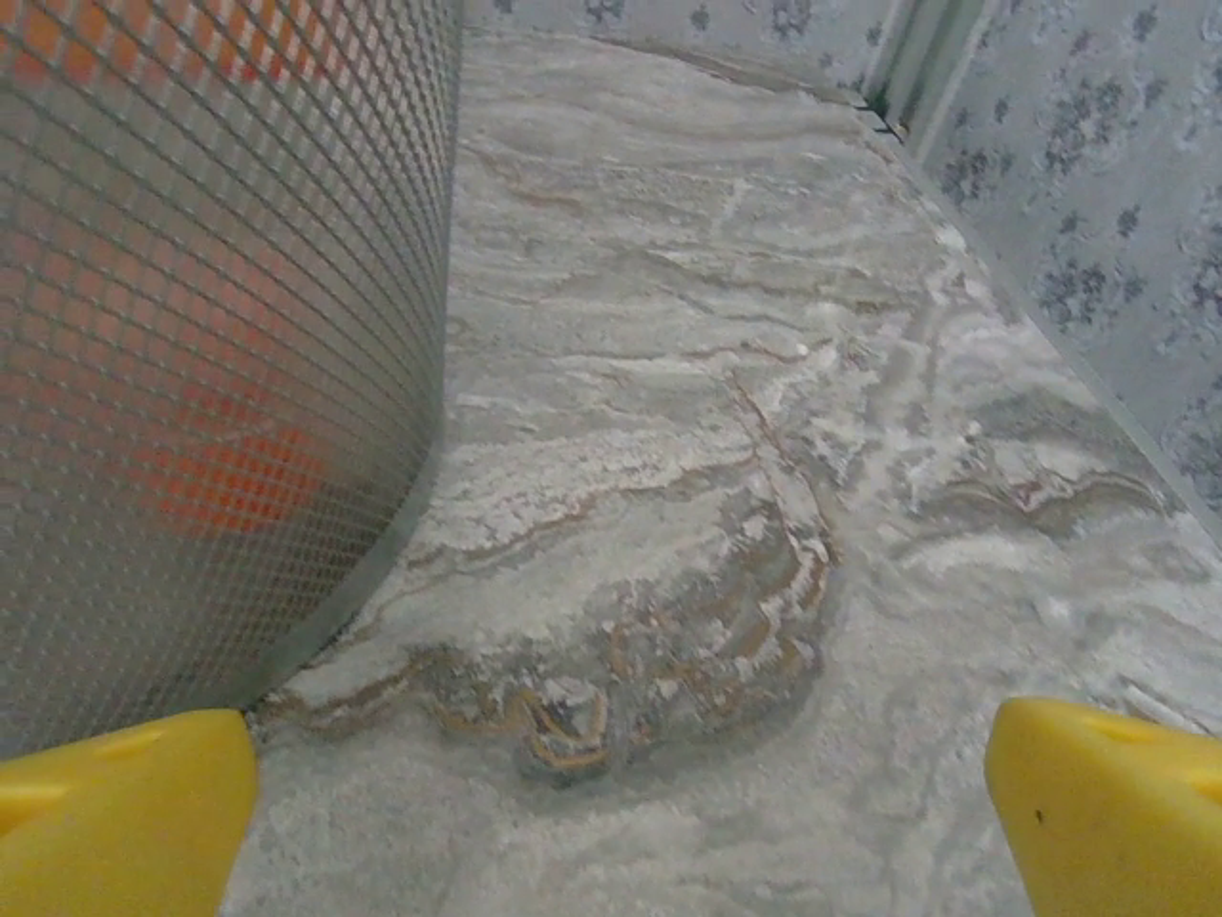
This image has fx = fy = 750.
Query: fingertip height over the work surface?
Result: 7.1 centimetres
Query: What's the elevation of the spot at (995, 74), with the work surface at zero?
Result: 2.4 centimetres
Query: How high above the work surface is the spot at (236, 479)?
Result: 6.2 centimetres
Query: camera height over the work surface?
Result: 16.3 centimetres
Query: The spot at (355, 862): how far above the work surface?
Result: 0.0 centimetres
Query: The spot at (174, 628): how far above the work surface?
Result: 3.9 centimetres
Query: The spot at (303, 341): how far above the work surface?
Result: 7.8 centimetres
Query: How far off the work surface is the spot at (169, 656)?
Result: 3.2 centimetres
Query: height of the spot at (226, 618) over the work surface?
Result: 3.2 centimetres
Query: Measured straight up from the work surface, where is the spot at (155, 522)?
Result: 6.3 centimetres
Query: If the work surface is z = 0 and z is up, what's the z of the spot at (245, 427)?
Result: 7.0 centimetres
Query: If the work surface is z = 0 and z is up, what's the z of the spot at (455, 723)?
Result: 0.0 centimetres
